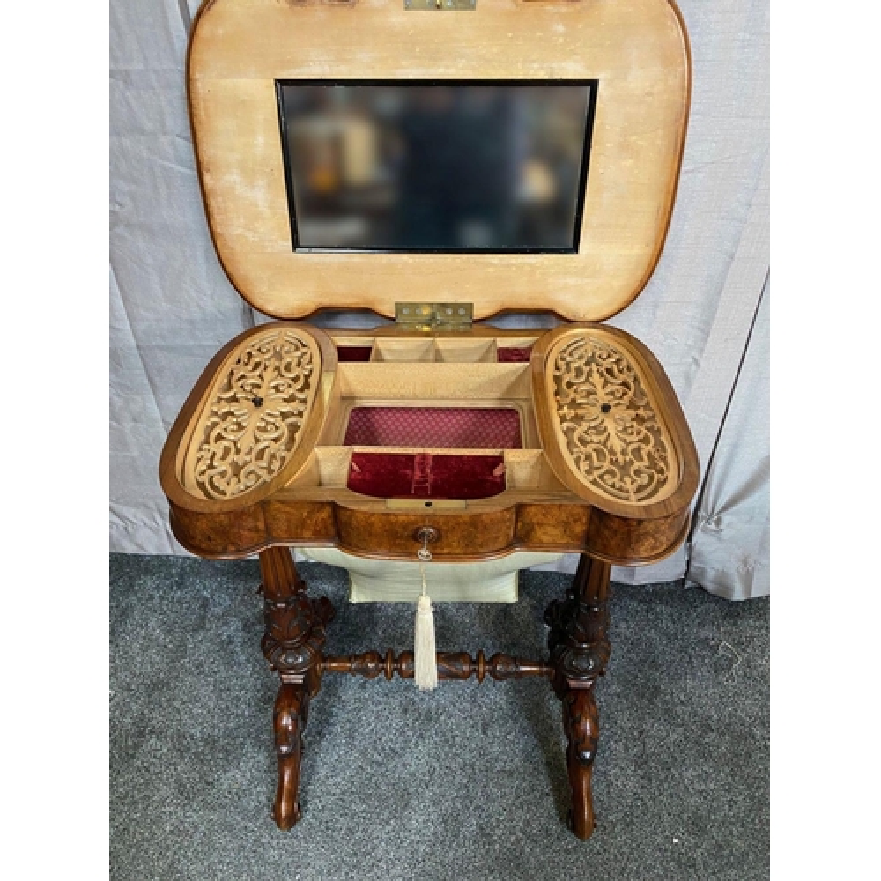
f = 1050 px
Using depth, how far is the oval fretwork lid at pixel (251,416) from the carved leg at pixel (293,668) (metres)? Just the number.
0.39

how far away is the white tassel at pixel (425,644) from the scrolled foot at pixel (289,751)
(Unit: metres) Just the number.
0.29

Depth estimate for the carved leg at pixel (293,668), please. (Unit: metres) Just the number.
1.41

